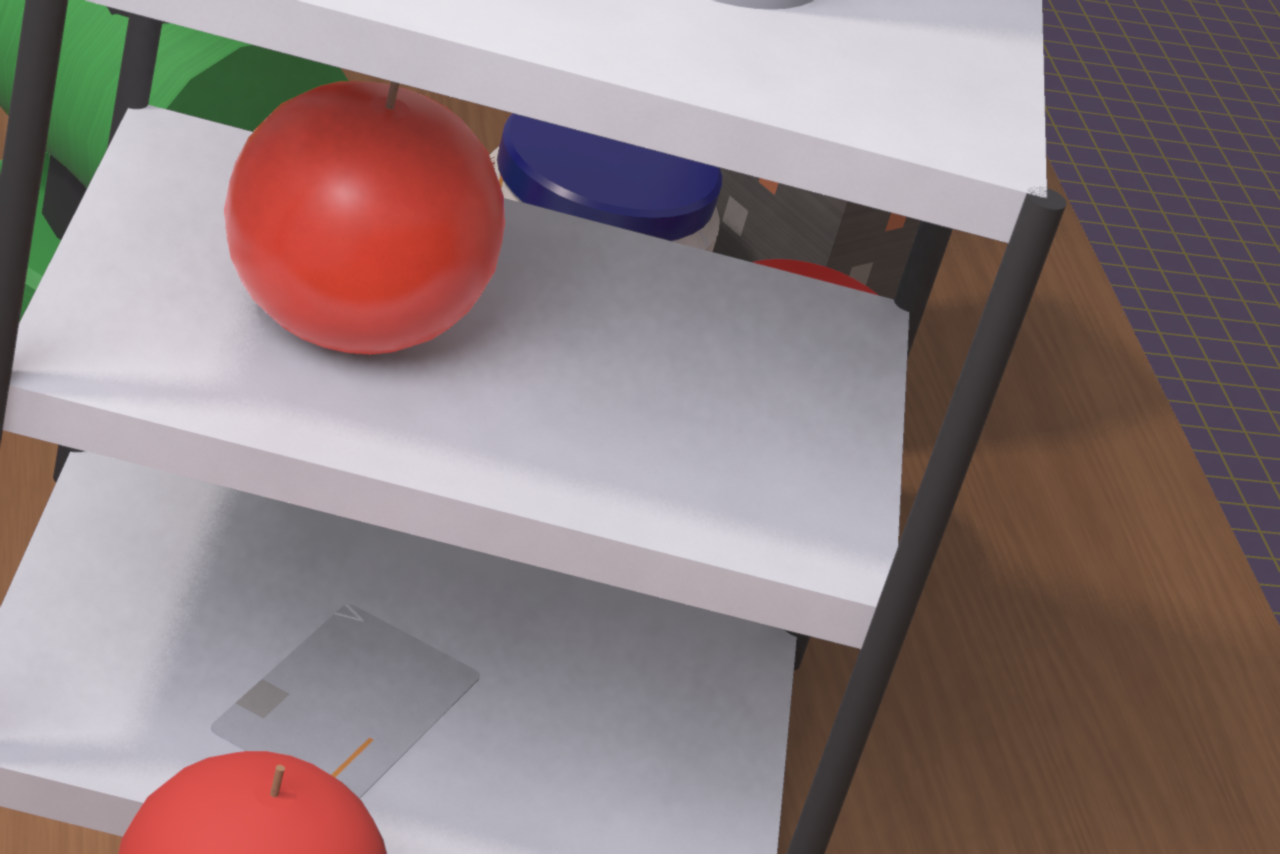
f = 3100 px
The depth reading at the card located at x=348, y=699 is 101.0 centimetres.
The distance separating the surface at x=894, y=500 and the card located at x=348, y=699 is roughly 20.2 centimetres.
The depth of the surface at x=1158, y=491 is 125.9 centimetres.
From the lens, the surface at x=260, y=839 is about 86.7 centimetres away.
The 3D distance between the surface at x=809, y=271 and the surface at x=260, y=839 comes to 34.6 centimetres.
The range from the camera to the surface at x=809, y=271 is 111.7 centimetres.
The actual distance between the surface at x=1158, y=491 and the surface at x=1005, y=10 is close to 41.1 centimetres.
